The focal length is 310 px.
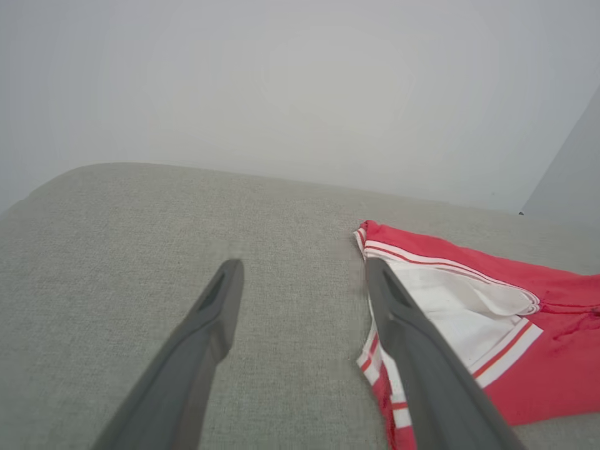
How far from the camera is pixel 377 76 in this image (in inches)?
23.30

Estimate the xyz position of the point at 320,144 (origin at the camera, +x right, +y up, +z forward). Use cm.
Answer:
(4.5, 17.8, 67.7)

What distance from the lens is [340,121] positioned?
0.647 meters

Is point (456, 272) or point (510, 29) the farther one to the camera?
point (510, 29)

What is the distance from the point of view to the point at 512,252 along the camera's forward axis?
36.0cm

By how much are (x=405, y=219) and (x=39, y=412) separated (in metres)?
0.377

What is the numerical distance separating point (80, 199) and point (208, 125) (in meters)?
0.361

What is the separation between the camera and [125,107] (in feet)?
2.121

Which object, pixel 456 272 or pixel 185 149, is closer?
pixel 456 272

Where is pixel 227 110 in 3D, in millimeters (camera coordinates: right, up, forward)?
(-152, 240, 642)

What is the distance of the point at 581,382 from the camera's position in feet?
0.728

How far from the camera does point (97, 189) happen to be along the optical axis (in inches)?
14.84

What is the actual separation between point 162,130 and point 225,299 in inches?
27.07

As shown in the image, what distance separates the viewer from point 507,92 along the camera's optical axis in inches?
23.59

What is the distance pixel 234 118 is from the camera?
2.135 feet

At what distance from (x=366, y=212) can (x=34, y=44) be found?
0.717 m

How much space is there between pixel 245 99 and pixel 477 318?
56.6 centimetres

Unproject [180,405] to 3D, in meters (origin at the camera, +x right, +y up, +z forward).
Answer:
(-0.023, -0.035, 0.059)

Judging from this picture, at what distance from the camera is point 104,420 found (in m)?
0.176

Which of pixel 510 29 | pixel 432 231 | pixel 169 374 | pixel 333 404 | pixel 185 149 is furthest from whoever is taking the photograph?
pixel 185 149

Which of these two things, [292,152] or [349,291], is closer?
[349,291]

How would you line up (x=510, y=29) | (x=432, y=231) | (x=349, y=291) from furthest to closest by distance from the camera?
(x=510, y=29)
(x=432, y=231)
(x=349, y=291)

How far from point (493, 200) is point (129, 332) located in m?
0.812
